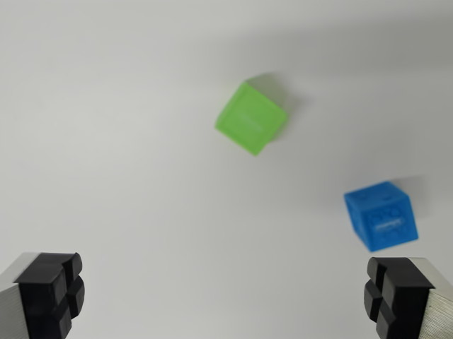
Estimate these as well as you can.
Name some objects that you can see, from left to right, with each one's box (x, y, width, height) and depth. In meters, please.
green cube: [216, 82, 71, 73]; 0.357 m
blue cube: [344, 182, 74, 69]; 0.384 m

